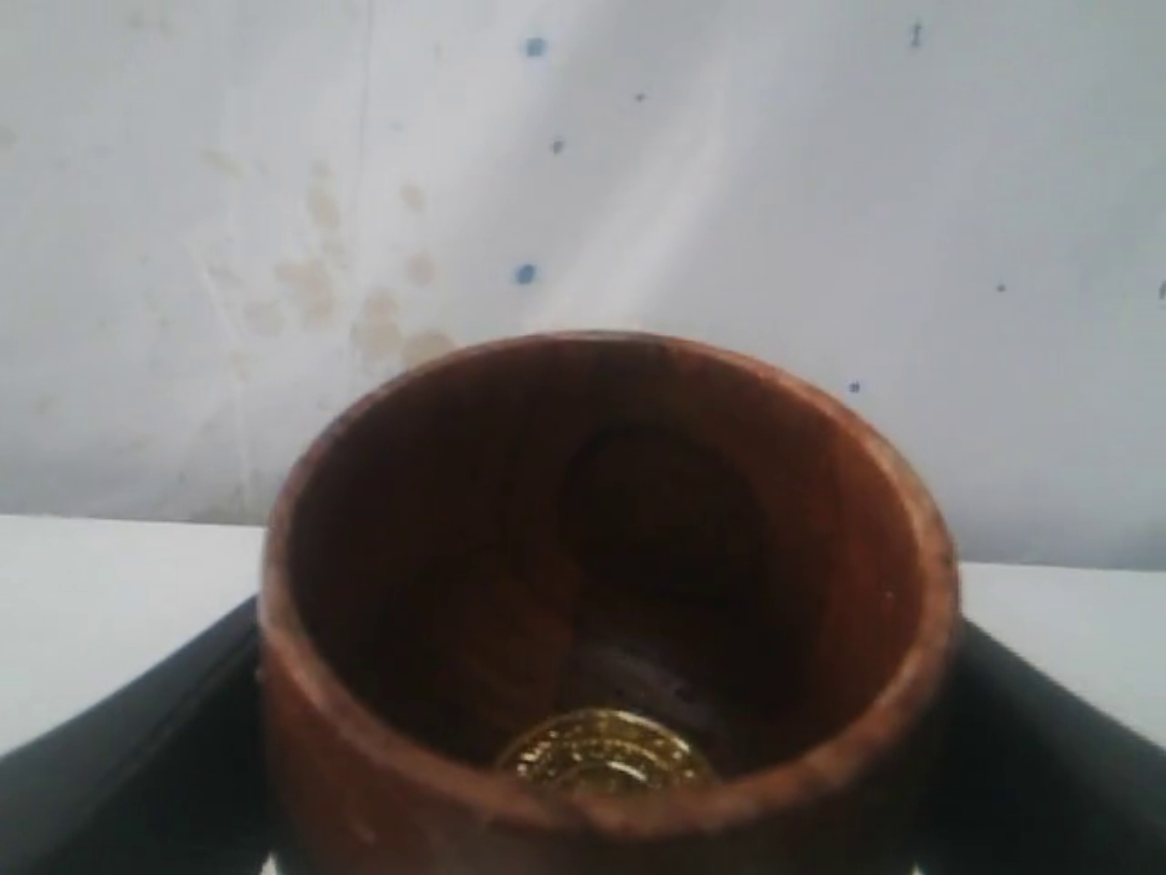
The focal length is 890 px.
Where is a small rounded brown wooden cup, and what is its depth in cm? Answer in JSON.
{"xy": [552, 524], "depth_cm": 12.2}
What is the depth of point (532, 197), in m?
0.420
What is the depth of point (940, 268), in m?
0.461
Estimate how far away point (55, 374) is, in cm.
43.8
